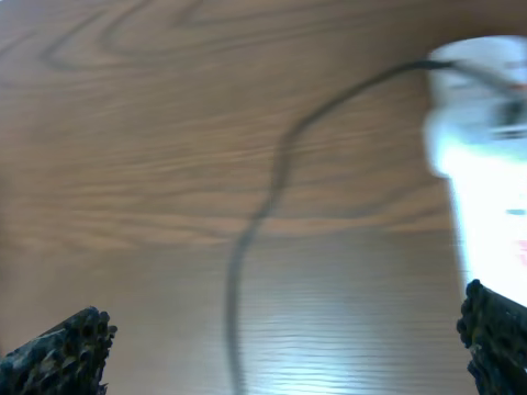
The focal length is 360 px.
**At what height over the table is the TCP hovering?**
About 22.6 cm

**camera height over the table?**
About 31.9 cm

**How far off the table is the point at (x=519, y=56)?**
About 2.4 cm

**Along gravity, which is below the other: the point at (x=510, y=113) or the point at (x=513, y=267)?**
The point at (x=513, y=267)

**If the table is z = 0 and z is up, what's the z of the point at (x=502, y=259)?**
About 2.6 cm

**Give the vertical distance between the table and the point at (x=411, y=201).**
About 0.0 cm

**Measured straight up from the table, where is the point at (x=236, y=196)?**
About 0.0 cm

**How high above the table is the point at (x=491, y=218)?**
About 2.6 cm

